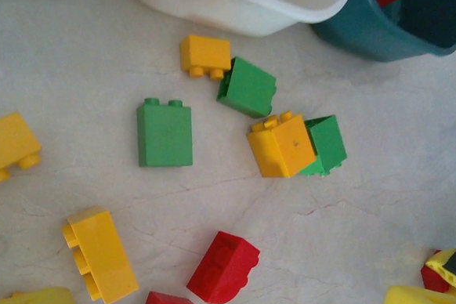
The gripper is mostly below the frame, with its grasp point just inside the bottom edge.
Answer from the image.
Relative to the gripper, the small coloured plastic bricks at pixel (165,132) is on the left.
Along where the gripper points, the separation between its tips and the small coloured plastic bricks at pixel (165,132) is 119 mm.
